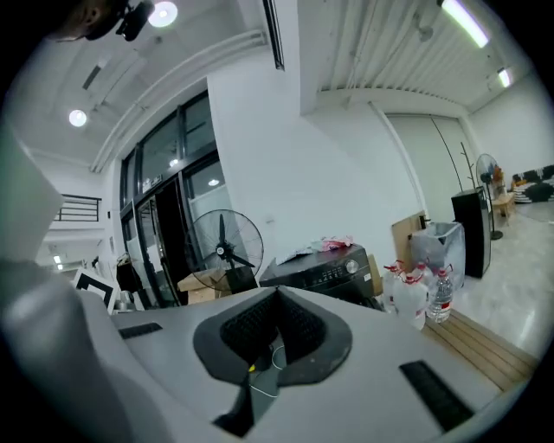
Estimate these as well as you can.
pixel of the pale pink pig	Not in frame
pixel of the machine	(334, 269)
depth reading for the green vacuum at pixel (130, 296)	No green vacuum in this image
